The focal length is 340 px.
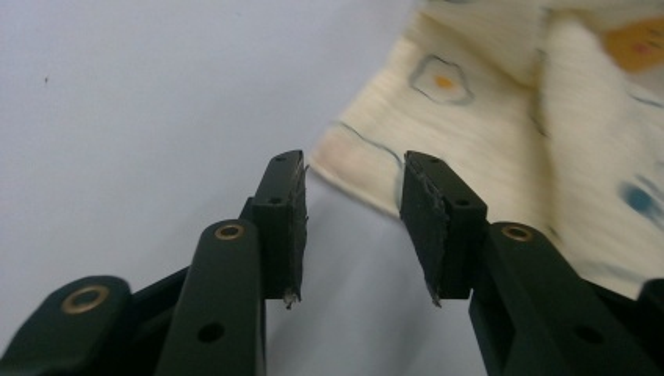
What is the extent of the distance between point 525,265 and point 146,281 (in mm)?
115

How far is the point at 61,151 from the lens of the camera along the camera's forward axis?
138 millimetres

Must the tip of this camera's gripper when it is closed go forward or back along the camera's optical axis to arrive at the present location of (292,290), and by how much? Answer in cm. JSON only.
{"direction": "back", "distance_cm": 3.0}

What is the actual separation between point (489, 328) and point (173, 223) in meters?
0.109

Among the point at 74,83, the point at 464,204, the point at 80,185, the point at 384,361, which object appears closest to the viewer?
the point at 464,204

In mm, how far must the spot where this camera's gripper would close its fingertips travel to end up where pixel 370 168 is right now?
30

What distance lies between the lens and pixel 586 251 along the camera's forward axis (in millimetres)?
116

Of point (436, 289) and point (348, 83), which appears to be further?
point (348, 83)

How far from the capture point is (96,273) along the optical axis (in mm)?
117

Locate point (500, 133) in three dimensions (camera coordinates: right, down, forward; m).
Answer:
(0.071, -0.023, 0.143)

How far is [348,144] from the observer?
144mm

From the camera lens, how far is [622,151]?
13.6 centimetres

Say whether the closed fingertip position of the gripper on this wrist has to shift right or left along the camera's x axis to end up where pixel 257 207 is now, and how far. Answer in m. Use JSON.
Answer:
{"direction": "left", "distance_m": 0.027}

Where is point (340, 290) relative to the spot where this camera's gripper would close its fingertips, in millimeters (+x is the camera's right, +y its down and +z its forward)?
(-7, 33, 6)

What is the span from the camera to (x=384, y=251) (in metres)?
0.124

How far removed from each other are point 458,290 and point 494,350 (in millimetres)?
18

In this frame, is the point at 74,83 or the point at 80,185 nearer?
the point at 80,185

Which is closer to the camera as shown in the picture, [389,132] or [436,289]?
[436,289]

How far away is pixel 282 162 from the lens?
98 millimetres

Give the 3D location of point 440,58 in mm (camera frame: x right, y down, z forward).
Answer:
(53, -63, 166)

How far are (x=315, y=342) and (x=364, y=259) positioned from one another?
0.106 ft

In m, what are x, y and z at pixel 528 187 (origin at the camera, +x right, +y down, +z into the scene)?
(0.077, 0.000, 0.132)

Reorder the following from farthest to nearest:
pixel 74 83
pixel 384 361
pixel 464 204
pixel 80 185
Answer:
pixel 74 83 > pixel 80 185 > pixel 384 361 > pixel 464 204

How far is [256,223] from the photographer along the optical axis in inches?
3.03

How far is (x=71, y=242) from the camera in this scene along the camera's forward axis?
0.121 metres

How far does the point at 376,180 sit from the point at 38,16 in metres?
0.191

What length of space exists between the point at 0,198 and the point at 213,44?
10.8 cm
